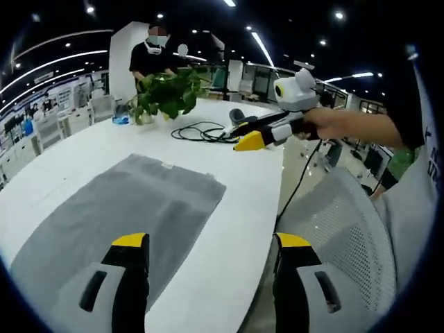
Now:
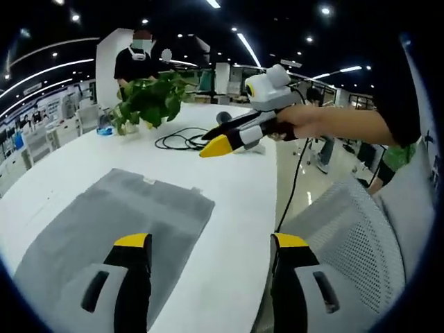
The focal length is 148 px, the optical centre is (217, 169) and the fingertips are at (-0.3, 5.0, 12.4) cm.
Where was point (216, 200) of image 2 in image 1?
[228, 184]
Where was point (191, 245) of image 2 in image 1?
[204, 222]
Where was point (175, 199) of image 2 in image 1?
[190, 182]
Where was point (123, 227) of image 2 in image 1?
[140, 206]
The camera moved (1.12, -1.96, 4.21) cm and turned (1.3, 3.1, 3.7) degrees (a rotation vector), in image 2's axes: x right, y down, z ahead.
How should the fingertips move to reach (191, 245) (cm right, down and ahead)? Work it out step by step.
In image 1: (204, 222)
Lens distortion: too large to triangulate
Depth by eye ≈ 21.7 cm
Right of the camera ≈ -4.3 cm
Down from the camera ≈ 12.6 cm
Offset = (right, down, depth) − fingertips = (-4.3, 12.6, 21.7) − (-0.3, 5.0, 12.4) = (-4.0, 7.6, 9.3) cm
Between the fingers? no
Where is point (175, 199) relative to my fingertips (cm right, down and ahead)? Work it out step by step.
In image 1: (190, 182)
Lens distortion: too large to triangulate
Depth by eye ≈ 30.6 cm
Right of the camera ≈ -9.2 cm
Down from the camera ≈ 6.6 cm
Offset = (right, down, depth) − fingertips = (-9.2, 6.6, 30.6) − (-0.3, 5.0, 12.4) = (-8.9, 1.6, 18.2) cm
Between the fingers? no
